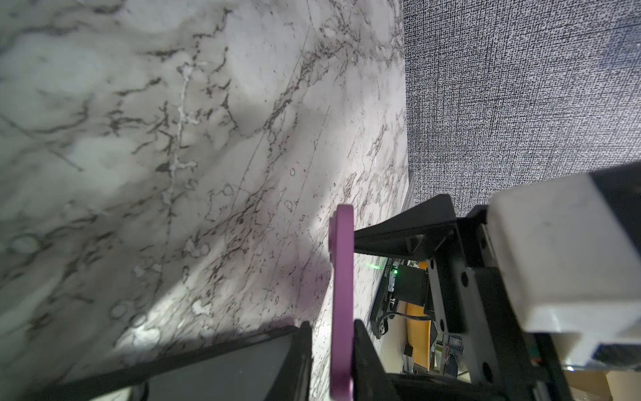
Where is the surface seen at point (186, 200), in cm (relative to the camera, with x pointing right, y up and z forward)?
(-6.2, 0.2, 9.7)

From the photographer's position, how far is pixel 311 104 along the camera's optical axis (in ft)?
0.568

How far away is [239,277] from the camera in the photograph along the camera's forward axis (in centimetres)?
12.6

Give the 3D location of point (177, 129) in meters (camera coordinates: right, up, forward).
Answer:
(-0.062, 0.029, 0.092)

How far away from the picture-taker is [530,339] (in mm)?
102

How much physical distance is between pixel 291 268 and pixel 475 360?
0.121 metres

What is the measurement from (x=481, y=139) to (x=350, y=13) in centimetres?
44.5

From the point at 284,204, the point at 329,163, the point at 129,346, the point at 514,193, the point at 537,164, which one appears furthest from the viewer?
the point at 537,164

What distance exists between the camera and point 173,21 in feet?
0.286

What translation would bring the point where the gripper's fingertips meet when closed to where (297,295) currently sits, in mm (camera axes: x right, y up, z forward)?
(-24, -16, 84)

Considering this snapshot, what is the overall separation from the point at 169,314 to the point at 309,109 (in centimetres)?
14.5

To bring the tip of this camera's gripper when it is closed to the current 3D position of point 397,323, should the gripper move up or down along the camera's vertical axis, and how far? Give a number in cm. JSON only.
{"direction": "down", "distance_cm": 23.0}

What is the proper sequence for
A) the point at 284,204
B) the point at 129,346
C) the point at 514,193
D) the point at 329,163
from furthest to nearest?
1. the point at 329,163
2. the point at 284,204
3. the point at 129,346
4. the point at 514,193

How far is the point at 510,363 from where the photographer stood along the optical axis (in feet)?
0.323

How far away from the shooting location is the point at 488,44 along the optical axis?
16.38 inches

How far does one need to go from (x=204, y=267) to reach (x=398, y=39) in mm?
429

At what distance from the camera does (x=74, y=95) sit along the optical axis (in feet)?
0.219

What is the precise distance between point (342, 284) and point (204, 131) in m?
0.087

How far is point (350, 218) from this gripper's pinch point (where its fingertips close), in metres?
0.047

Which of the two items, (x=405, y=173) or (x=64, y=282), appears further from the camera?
(x=405, y=173)

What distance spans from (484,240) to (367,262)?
8.07 inches

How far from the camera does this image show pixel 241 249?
0.412ft

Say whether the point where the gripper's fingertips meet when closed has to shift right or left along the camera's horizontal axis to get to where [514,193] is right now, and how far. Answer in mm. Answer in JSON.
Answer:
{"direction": "right", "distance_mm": 51}

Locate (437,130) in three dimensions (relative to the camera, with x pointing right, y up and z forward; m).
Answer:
(0.262, 0.169, 0.539)

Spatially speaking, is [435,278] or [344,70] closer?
[435,278]

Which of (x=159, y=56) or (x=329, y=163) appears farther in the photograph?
(x=329, y=163)

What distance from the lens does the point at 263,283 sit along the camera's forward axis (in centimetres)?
14.3
